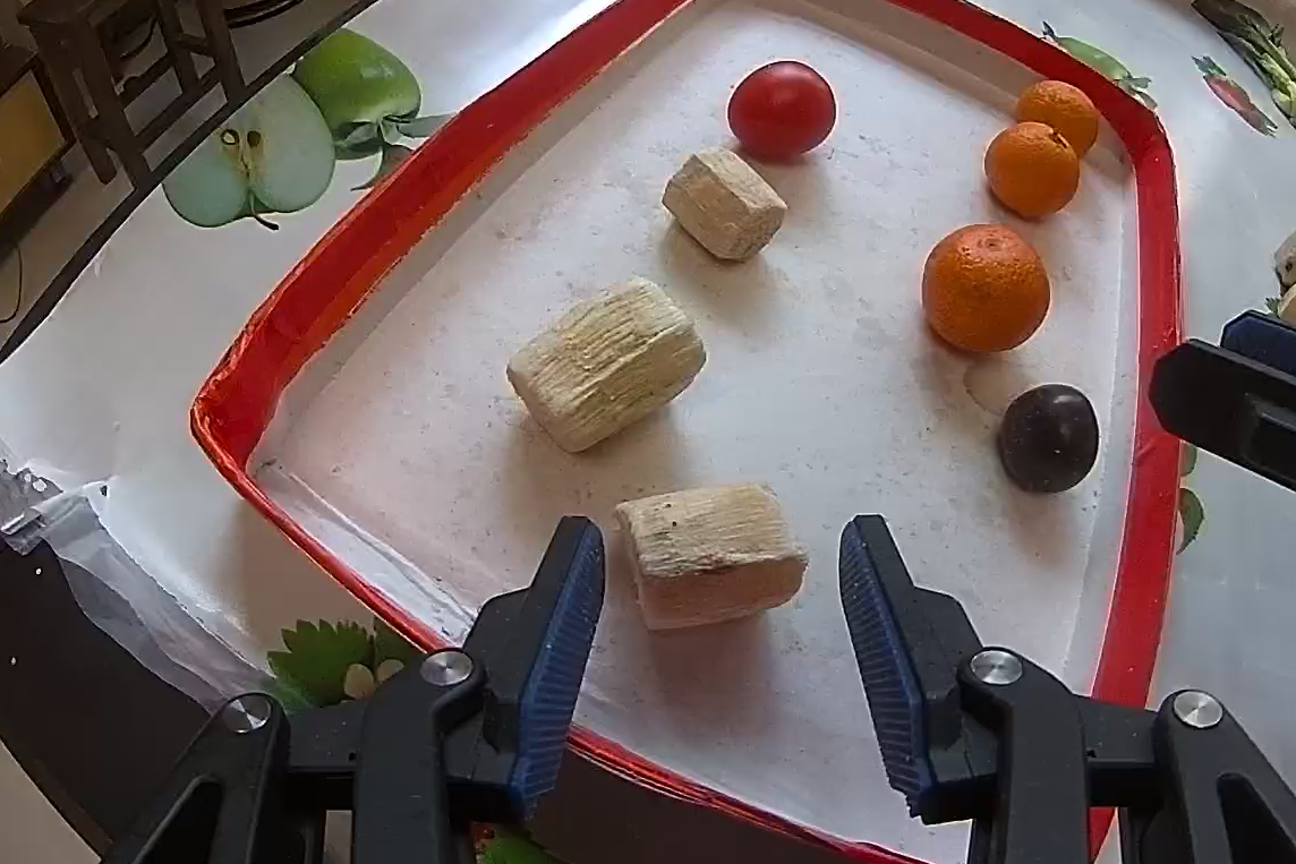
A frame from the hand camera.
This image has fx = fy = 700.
If the robot picked up the pale block at [712, 556], would it need to carry it left or right to reach the red-rimmed tray at [1151, 336]?
right
What is the depth of the pale block at [712, 556] relative to the red-rimmed tray at [1151, 336], as seen from the camera: closer or farther?
closer
With the pale block at [712, 556] as the reference, is the tomato at [782, 110] down or up on screen?
up
Moving the pale block at [712, 556] so it sits at the tomato at [782, 110]: farther from the camera, or closer to the camera?
farther
Measured against the tomato at [782, 110], does the red-rimmed tray at [1151, 336] sit left or right in the frame?
right
which way does the tomato at [782, 110] move in the image to get to the red-rimmed tray at [1151, 336], up or down?
down
At a 0.6 inches opening, is the pale block at [712, 556] narrow enough for the gripper fingers? Answer yes or no.
no
